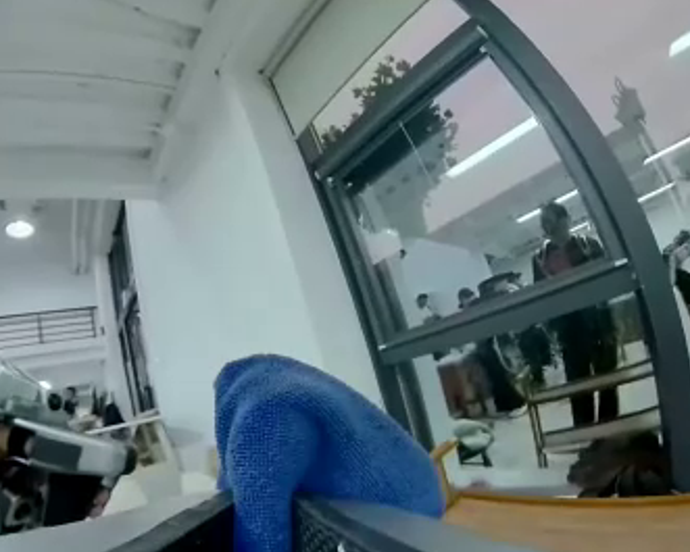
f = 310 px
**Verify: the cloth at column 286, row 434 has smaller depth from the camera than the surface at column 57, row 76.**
Yep

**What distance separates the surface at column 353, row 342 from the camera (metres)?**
1.18 m

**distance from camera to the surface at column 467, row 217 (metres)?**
1.08 m

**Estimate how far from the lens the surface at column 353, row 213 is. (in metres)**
1.39 m

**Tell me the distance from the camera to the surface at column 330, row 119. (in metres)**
1.36 m

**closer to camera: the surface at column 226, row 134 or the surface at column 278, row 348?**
The surface at column 278, row 348

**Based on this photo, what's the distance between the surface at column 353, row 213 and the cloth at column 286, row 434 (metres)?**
1.34 m

